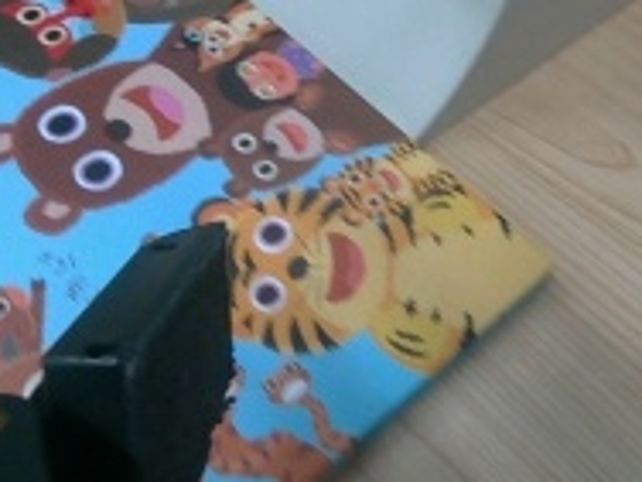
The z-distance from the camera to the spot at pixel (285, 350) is 15.7 centimeters.
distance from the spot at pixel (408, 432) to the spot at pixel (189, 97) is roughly 10.0 centimeters
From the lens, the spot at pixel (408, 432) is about 15.8 centimeters away.
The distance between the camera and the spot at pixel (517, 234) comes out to 17.2 centimeters.
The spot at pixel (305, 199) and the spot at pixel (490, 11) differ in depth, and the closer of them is the spot at pixel (305, 199).
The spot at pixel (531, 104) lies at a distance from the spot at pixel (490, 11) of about 3.7 centimeters.
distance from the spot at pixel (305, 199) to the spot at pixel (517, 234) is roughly 5.1 centimeters
